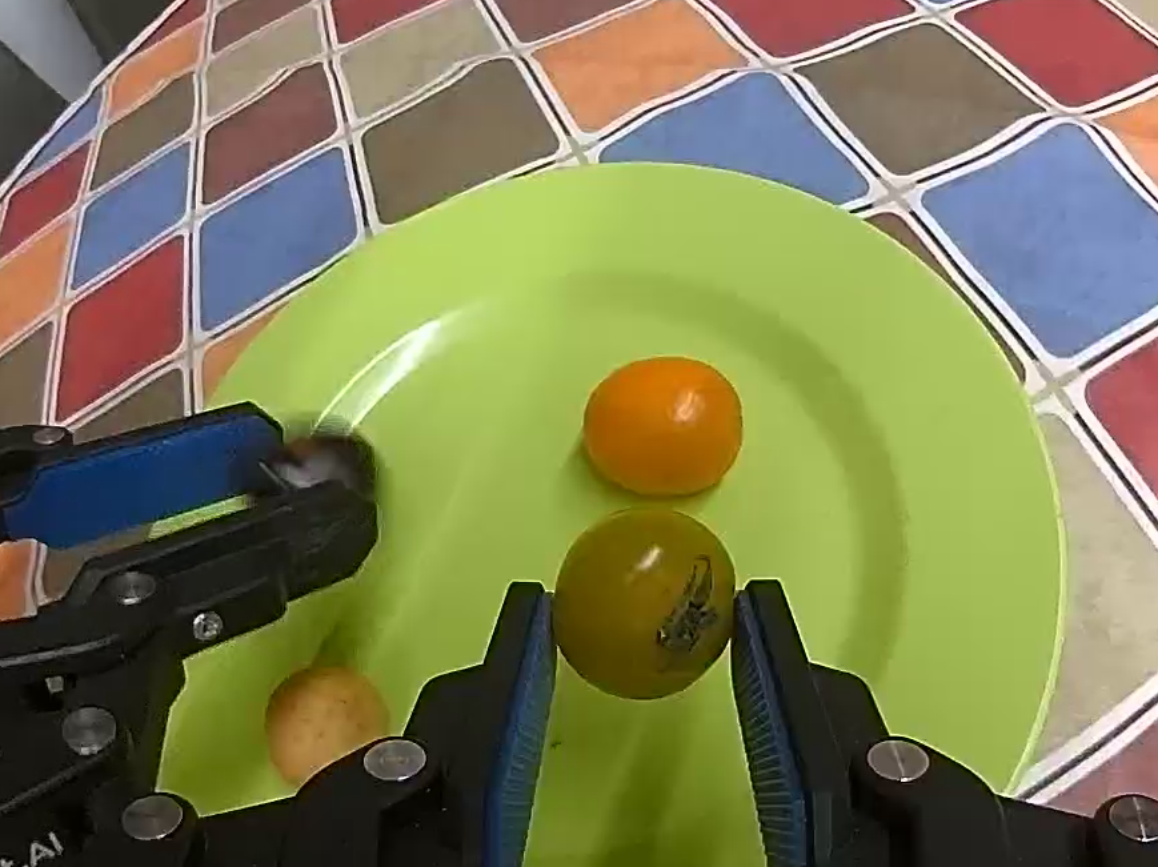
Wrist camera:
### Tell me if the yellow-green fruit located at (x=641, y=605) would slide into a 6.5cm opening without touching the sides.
yes

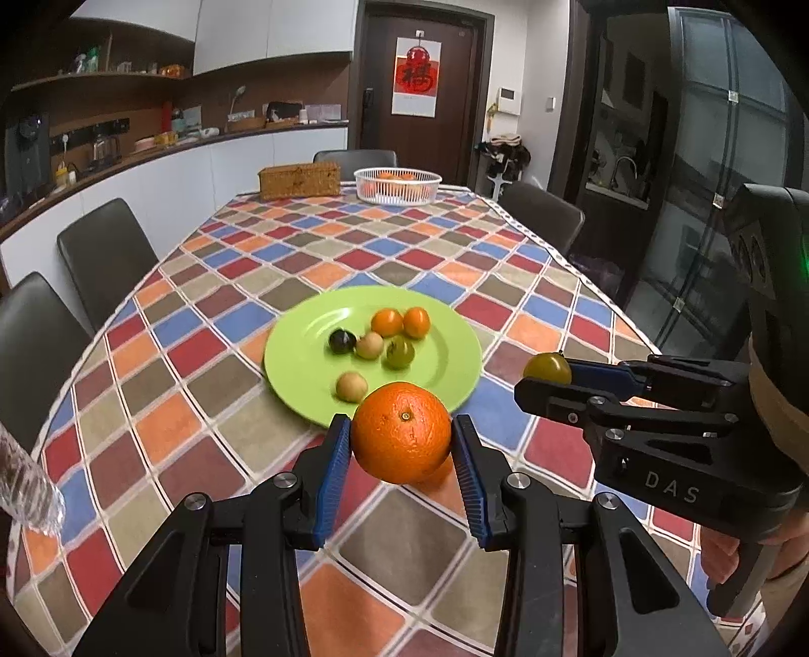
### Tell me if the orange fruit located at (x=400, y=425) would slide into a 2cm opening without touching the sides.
no

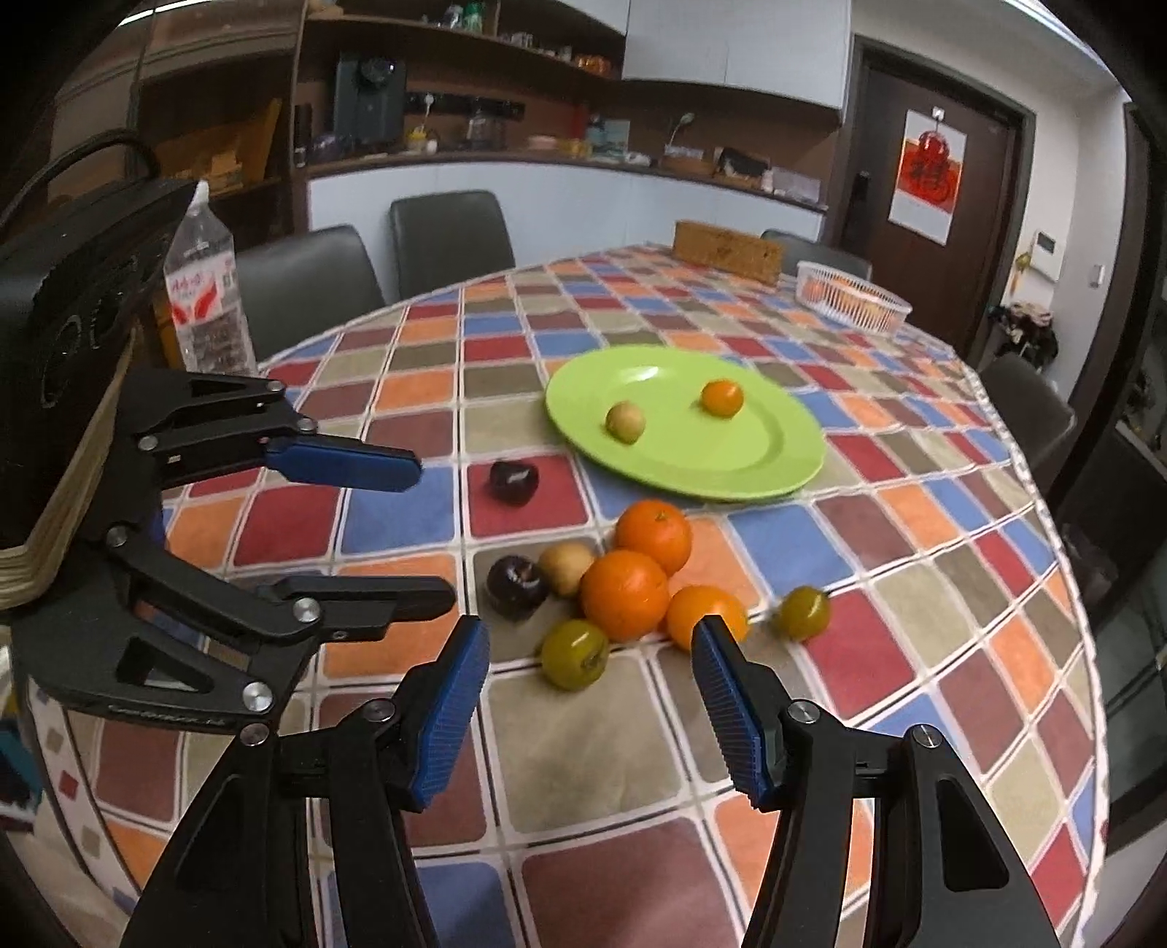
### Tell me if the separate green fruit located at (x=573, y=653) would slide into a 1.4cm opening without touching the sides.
no

